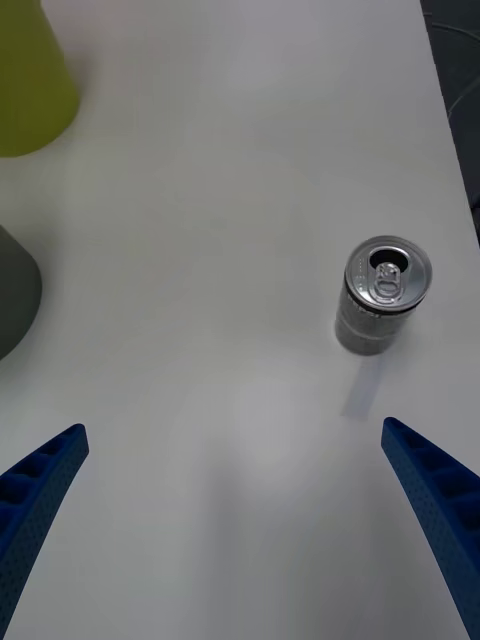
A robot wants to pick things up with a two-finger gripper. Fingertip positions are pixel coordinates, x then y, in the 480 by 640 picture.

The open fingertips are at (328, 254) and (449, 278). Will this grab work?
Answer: Yes

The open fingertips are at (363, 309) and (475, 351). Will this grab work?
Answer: No

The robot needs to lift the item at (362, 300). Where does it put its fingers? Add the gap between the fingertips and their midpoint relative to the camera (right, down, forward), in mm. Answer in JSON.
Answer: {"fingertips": [[329, 275], [434, 310]], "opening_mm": 74, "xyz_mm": [98, -21, 273]}

